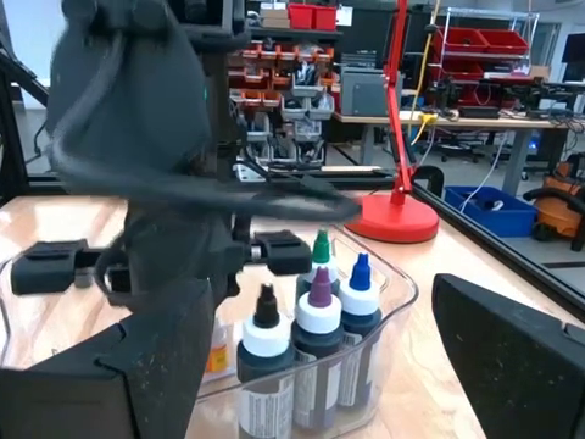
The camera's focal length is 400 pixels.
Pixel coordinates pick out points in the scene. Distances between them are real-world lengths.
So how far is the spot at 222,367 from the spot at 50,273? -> Approximately 161 mm.
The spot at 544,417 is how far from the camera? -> Approximately 67 mm.
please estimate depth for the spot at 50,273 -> Approximately 222 mm.
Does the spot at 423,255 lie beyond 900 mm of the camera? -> No.
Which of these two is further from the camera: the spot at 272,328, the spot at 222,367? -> The spot at 222,367.
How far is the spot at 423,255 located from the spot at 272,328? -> Approximately 364 mm.
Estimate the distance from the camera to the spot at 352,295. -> Approximately 265 mm.
